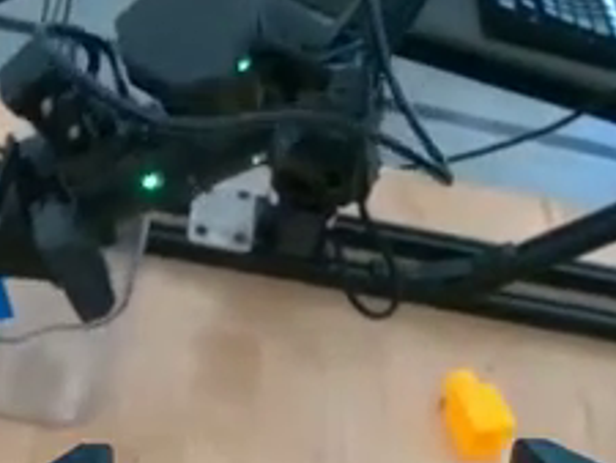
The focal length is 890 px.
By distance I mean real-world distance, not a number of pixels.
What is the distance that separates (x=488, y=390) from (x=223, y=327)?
0.636ft

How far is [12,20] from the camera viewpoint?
254.4 cm

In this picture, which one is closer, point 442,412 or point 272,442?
point 272,442

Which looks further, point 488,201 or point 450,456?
point 488,201

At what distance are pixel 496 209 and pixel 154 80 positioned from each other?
1.588ft

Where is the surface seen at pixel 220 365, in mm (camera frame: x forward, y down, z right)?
(620, 95, -63)

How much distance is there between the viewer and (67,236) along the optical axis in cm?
42.8

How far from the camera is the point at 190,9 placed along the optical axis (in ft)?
1.439

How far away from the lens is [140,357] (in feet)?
1.994

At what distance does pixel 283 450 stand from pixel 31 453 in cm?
16.3

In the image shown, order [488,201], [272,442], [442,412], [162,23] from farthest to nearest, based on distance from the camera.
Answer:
[488,201] > [442,412] > [272,442] > [162,23]

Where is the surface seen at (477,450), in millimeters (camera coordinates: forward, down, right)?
(609, 151, 115)

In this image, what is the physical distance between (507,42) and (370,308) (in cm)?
38.6

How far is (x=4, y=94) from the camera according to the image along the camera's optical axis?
44.5 centimetres

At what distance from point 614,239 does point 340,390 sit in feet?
0.759

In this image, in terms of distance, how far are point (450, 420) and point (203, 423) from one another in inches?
6.86

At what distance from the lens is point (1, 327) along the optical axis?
588 millimetres

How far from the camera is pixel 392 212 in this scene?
0.792 metres

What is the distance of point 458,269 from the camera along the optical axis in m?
0.710

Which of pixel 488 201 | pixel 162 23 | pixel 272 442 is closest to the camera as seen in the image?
pixel 162 23

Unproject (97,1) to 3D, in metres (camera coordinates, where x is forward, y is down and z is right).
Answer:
(2.710, -0.692, -0.645)

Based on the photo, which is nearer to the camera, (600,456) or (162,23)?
(162,23)

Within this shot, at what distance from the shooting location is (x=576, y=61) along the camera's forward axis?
954mm
